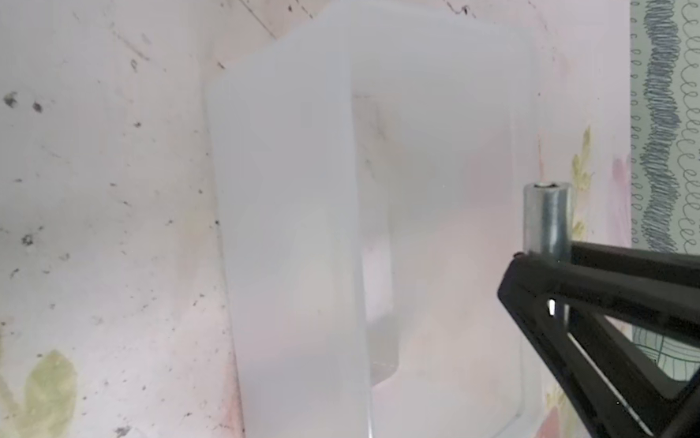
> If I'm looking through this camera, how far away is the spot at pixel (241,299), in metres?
0.18 m.
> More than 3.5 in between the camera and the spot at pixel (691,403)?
Yep.
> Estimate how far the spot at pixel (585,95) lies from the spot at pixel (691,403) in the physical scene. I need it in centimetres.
34 cm.
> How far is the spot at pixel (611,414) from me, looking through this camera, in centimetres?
15 cm.
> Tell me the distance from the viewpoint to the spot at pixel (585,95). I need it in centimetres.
44 cm.
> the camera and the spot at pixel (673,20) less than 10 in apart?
Nope.
